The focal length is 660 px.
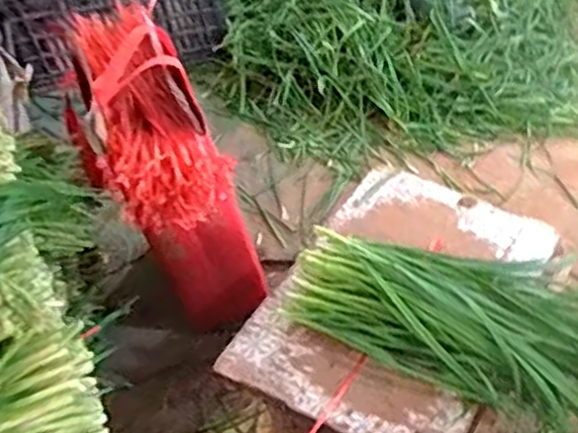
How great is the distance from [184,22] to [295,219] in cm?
54.4

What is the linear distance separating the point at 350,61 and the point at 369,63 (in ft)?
0.132

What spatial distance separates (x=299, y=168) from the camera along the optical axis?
1389 millimetres

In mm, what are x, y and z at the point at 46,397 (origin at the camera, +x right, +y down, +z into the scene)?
(-176, 140, 544)

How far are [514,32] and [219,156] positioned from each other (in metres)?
0.859

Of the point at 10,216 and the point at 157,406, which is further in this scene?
the point at 157,406

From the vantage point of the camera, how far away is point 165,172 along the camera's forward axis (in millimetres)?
844

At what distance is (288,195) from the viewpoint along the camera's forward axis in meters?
1.352

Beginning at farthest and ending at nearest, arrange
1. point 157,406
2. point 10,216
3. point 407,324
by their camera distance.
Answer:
point 157,406 > point 407,324 > point 10,216

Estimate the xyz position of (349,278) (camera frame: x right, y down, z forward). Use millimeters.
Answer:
(77, 75, 799)

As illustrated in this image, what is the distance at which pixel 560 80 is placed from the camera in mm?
1440

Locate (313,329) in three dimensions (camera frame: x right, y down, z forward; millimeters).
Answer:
(34, 141, 822)

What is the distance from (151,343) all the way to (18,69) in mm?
481

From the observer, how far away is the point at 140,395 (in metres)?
1.055

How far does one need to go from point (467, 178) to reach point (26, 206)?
2.808 ft

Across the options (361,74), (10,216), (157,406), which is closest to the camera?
(10,216)

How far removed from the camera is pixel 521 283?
0.820 metres

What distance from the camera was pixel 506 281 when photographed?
2.676 feet

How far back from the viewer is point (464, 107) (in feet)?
4.648

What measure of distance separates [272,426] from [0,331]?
22.92 inches

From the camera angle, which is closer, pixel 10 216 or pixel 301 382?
pixel 10 216

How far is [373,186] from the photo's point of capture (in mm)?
983
